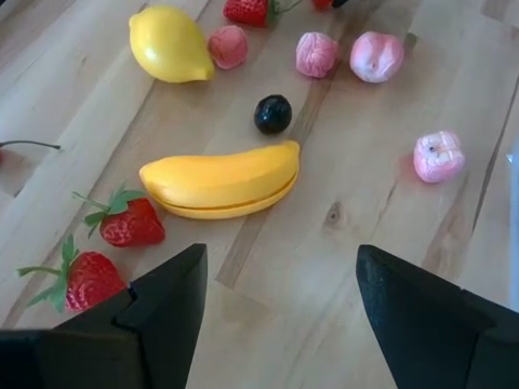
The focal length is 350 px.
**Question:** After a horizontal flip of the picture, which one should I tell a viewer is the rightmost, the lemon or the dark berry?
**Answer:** The lemon

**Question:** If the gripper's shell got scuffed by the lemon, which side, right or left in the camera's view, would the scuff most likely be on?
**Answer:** Left

